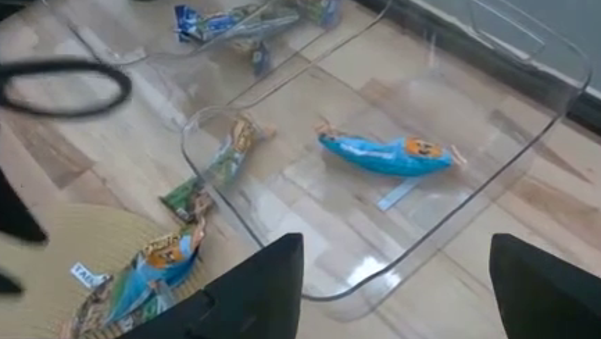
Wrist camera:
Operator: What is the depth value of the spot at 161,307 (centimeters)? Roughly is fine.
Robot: Approximately 34cm.
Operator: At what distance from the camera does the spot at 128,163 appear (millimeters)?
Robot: Its depth is about 457mm.
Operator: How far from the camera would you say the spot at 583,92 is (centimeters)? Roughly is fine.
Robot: Maybe 38cm.
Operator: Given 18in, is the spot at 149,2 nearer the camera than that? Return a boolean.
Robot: false
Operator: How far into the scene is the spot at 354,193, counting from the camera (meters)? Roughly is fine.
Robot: It's roughly 0.39m from the lens.
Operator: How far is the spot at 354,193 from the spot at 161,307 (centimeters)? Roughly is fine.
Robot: Just about 17cm.
